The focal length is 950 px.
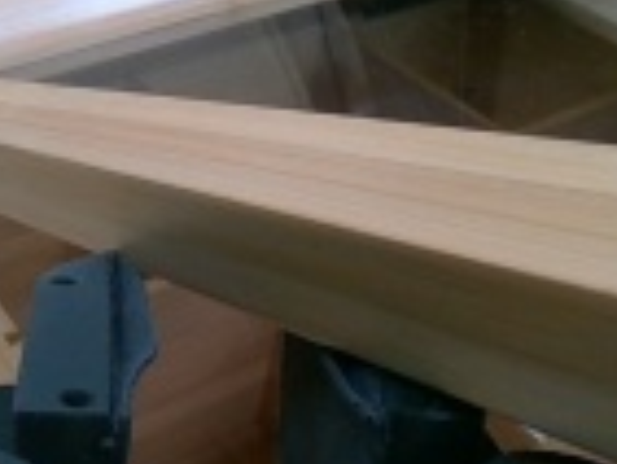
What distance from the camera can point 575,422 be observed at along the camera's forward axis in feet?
0.244

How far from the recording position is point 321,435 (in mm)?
89

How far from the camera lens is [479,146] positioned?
3.73 inches

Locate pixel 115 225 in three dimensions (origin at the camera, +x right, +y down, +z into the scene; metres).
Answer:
(-0.024, -0.001, 0.116)

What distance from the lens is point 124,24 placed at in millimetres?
258

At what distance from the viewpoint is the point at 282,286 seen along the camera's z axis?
9.2cm

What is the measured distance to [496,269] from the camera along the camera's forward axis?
7.4cm

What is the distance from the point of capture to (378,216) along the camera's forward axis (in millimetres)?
84

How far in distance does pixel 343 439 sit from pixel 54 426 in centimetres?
2.5

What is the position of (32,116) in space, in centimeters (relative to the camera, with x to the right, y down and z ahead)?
(-4.5, -1.9, 15.0)

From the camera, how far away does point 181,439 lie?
23.4cm

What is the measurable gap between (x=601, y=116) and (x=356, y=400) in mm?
242

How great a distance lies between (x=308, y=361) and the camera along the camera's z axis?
9.2cm

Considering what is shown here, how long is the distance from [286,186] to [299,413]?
2.2 centimetres

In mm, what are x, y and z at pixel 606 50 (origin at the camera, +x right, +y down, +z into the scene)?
(85, -53, 305)
